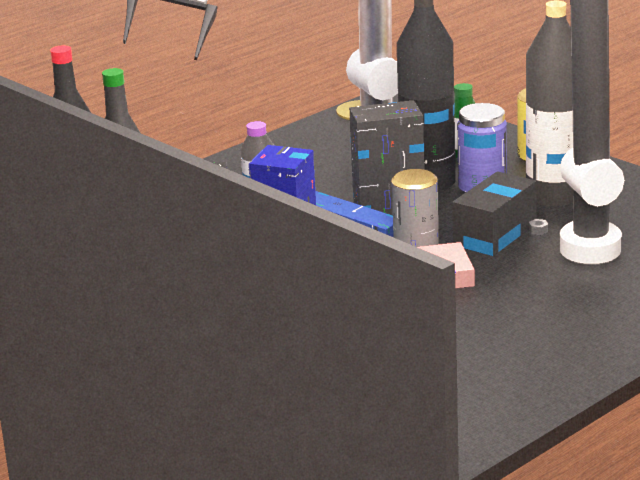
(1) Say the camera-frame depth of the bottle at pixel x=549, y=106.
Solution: The bottle at pixel x=549, y=106 has a depth from the camera of 2.66 m.
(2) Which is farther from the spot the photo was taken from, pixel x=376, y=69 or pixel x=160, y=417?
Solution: Out of pixel x=376, y=69 and pixel x=160, y=417, the one further from the camera is pixel x=376, y=69.
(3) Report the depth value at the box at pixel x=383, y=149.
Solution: The depth of the box at pixel x=383, y=149 is 2.67 m.
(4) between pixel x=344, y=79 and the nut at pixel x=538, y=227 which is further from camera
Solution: Out of pixel x=344, y=79 and the nut at pixel x=538, y=227, the one further from the camera is pixel x=344, y=79.
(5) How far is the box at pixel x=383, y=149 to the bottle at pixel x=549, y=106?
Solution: The straight-line distance between the box at pixel x=383, y=149 and the bottle at pixel x=549, y=106 is 0.26 m.
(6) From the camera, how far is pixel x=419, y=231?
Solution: From the viewpoint of this photo, pixel x=419, y=231 is 2.56 m away.
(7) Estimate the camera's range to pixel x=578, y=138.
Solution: From the lens, pixel x=578, y=138 is about 2.49 m away.
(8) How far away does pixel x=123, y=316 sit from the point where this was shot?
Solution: Pixel x=123, y=316 appears at a camera distance of 2.44 m.
